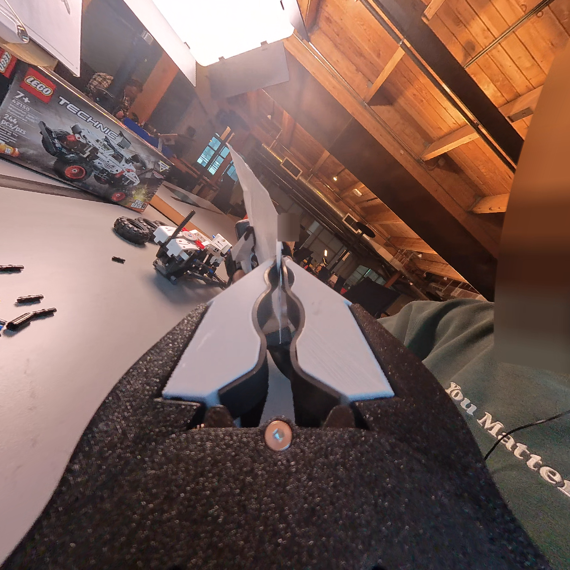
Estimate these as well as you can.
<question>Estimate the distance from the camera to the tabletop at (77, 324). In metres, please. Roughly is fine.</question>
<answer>~0.21 metres</answer>
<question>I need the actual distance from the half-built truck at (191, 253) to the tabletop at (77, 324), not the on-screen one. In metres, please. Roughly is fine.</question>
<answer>~0.18 metres</answer>
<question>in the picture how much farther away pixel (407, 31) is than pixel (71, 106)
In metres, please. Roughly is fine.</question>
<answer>~1.79 metres</answer>
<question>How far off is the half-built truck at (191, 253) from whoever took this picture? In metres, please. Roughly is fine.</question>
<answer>~0.37 metres</answer>
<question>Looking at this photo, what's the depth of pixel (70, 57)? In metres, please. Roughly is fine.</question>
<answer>~0.31 metres</answer>
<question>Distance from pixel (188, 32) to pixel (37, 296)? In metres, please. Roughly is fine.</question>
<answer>~0.67 metres</answer>
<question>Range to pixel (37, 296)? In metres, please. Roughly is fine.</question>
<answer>~0.20 metres</answer>
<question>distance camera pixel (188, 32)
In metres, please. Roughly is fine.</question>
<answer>~0.54 metres</answer>
